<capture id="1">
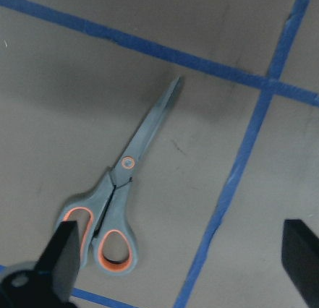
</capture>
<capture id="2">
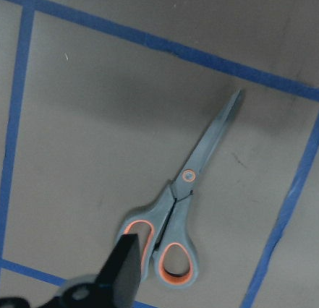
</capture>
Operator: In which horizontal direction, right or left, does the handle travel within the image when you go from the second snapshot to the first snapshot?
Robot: Left.
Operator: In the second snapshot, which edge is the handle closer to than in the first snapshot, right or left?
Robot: Right.
